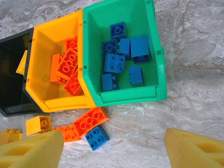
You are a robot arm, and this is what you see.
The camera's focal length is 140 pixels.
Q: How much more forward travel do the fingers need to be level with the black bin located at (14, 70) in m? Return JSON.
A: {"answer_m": 0.263}
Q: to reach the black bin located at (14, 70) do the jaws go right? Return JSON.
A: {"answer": false}
